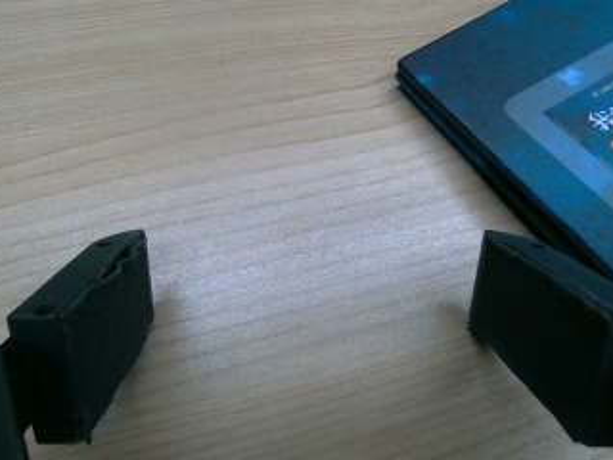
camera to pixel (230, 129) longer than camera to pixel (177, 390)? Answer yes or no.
Yes.
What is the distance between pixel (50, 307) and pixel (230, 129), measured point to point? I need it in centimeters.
8.2cm.
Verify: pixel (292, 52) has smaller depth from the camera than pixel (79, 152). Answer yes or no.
No.
